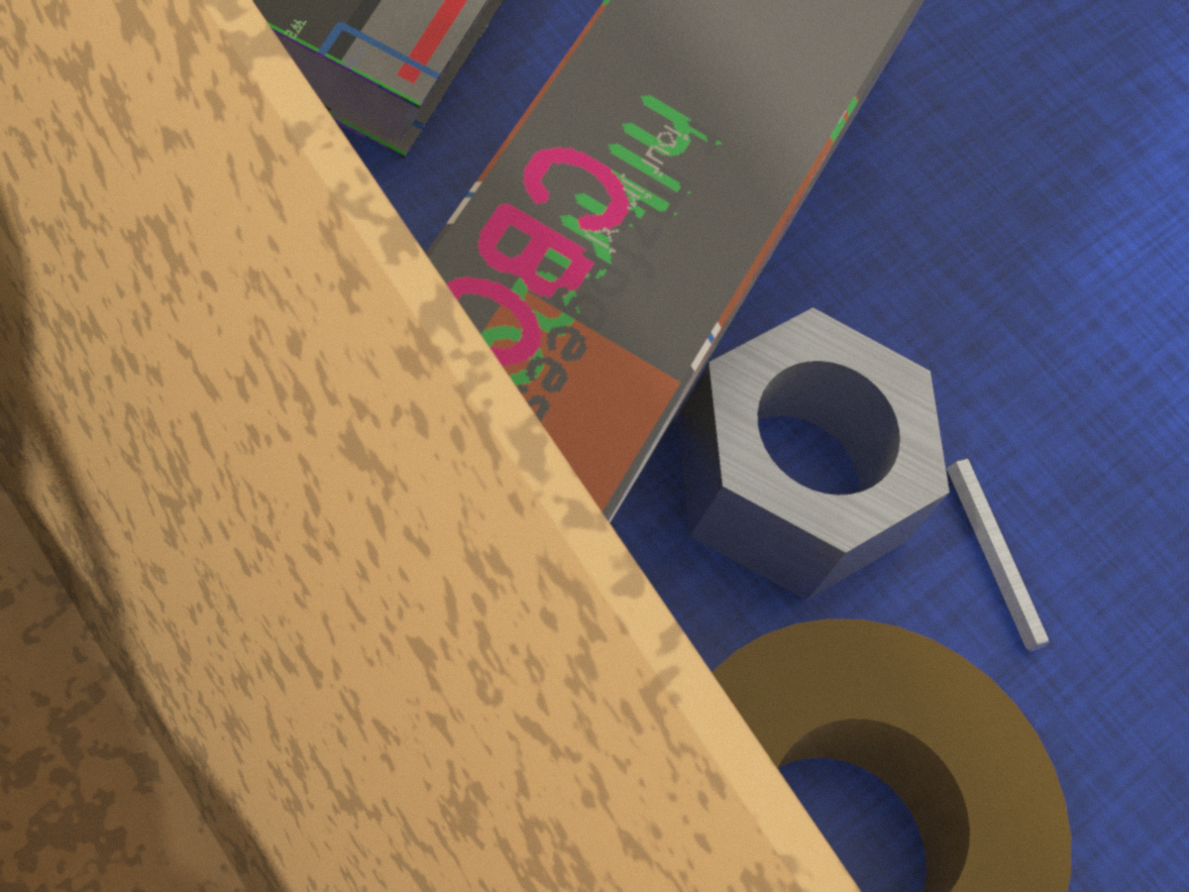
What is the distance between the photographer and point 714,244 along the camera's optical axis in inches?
12.52

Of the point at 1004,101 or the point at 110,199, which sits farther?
the point at 1004,101

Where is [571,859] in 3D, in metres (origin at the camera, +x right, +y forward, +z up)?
(-0.002, 0.226, -0.040)

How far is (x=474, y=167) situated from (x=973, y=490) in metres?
0.104

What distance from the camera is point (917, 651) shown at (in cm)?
36.9

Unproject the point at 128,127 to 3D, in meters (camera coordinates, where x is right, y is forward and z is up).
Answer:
(-0.048, 0.241, 0.033)

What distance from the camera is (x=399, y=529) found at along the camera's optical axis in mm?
226

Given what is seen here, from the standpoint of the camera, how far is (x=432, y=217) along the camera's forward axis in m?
0.406

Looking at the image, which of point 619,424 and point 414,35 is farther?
point 414,35

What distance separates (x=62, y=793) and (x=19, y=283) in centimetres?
8.3

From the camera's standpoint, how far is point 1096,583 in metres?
0.405

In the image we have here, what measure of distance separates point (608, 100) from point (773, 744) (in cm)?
10.2

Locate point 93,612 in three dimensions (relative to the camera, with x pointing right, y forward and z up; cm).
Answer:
(-7.4, 34.9, -2.5)

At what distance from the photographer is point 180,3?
8.42 inches

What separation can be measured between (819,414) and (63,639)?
0.133 meters

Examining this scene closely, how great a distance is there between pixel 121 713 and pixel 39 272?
0.086 meters

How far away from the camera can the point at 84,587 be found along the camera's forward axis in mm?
347

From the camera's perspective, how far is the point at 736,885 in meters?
0.196

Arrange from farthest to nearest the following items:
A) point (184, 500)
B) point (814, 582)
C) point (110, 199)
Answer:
point (814, 582)
point (184, 500)
point (110, 199)

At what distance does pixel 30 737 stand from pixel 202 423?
10.3 centimetres

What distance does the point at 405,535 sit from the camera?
225 millimetres

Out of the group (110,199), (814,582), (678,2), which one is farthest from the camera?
(814,582)
